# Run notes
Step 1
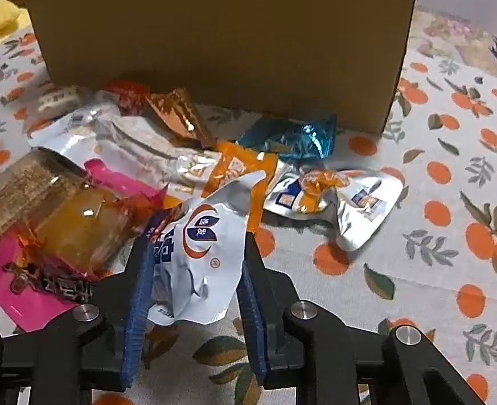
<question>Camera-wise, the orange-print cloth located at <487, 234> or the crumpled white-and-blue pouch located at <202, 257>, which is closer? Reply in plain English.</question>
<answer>Should be the crumpled white-and-blue pouch.</answer>
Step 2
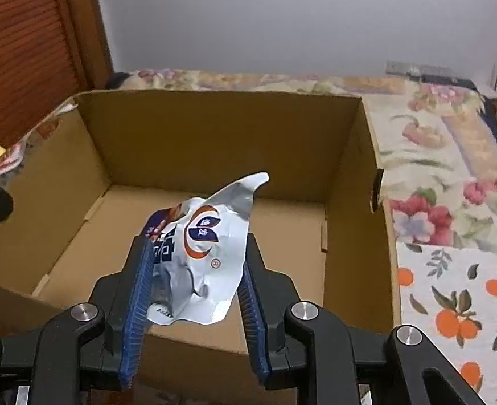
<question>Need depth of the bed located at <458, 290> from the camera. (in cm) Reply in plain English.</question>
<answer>About 27.9 centimetres from the camera.</answer>
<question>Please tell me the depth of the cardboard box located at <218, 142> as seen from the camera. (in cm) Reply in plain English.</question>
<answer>Looks like 35.1 centimetres.</answer>
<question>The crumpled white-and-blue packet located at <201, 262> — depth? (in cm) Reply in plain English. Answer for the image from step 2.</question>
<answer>10.3 centimetres or so.</answer>
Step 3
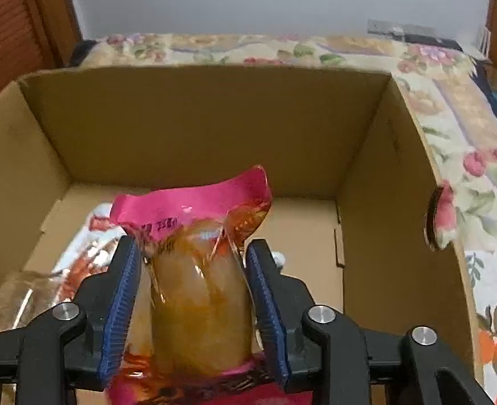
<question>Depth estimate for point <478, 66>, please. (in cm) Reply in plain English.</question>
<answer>Roughly 102.3 centimetres.</answer>
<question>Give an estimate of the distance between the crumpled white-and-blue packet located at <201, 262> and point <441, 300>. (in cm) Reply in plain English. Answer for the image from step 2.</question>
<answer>About 26.6 centimetres apart.</answer>
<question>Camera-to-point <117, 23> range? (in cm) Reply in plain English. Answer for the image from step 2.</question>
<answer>I'd estimate 194.2 centimetres.</answer>
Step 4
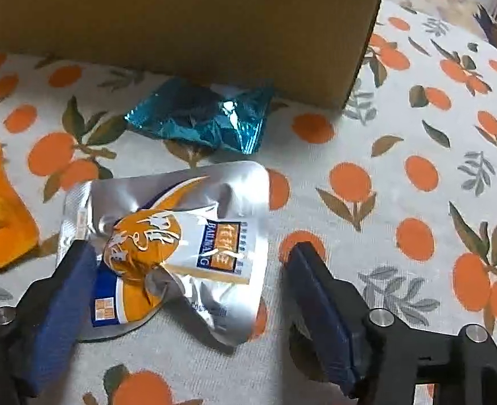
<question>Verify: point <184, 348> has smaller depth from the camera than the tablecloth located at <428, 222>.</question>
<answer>yes</answer>
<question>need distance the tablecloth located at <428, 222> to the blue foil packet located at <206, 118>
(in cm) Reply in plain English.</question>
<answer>approx 11.2 centimetres</answer>
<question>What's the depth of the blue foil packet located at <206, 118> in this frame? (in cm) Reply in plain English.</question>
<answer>Estimated at 14.8 centimetres.</answer>
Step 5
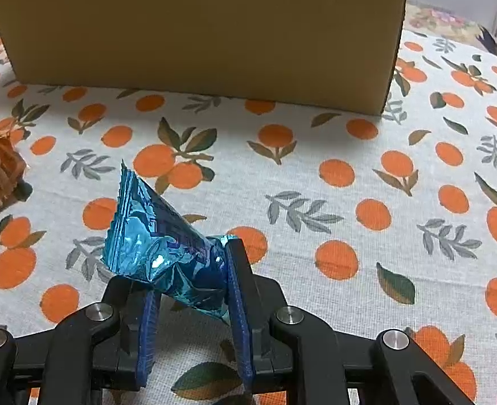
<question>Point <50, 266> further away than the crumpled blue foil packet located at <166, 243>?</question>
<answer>yes</answer>
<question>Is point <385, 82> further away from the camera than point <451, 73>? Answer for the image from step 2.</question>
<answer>no</answer>
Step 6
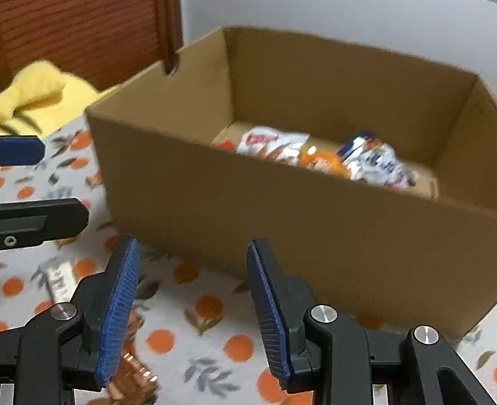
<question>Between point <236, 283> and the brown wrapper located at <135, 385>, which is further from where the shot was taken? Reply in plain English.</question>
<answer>Point <236, 283> lies farther out.</answer>
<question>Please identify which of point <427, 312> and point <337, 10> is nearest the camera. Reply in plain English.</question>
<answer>Point <427, 312> sits closer.</answer>
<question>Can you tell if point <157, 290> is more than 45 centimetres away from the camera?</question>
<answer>no</answer>
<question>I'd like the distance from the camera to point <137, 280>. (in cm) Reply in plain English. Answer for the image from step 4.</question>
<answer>Estimated at 11.3 centimetres.</answer>
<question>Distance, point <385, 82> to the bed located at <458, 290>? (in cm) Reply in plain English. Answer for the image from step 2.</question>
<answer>approx 114.1 centimetres</answer>
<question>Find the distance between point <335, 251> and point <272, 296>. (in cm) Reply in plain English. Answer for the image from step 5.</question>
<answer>Around 6.9 centimetres, point to point.</answer>
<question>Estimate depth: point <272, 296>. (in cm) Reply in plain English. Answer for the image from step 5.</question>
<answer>9.4 centimetres, roughly.</answer>
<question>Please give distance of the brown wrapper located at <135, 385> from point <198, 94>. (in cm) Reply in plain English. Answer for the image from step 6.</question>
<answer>That's roughly 27.7 centimetres.</answer>
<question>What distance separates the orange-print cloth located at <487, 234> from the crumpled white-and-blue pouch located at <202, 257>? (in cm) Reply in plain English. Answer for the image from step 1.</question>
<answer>I'd say 19.4 centimetres.</answer>
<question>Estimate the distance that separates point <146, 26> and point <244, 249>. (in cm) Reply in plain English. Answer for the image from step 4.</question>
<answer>Around 11.8 centimetres.</answer>
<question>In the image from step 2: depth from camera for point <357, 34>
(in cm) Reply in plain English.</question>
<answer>About 174.8 centimetres from the camera.</answer>
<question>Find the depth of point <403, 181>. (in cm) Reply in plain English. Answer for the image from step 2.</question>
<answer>I'd estimate 82.1 centimetres.</answer>
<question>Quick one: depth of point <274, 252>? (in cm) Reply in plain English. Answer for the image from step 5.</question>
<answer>Close to 15.5 centimetres.</answer>
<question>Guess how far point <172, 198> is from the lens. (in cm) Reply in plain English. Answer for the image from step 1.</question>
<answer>19.3 centimetres, roughly.</answer>
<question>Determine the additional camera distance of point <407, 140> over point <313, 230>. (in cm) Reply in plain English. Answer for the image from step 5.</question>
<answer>About 4.2 centimetres.</answer>
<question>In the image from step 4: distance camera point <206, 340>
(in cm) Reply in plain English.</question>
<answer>Approximately 11.4 centimetres.</answer>
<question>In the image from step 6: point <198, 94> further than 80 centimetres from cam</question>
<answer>no</answer>
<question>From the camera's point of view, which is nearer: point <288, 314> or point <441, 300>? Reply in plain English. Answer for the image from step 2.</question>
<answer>Point <288, 314> is nearer.</answer>
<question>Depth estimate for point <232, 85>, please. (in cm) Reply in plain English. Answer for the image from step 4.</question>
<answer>Point <232, 85> sits about 17.8 centimetres away.</answer>
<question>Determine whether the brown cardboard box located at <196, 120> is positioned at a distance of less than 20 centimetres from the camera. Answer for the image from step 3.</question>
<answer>no</answer>
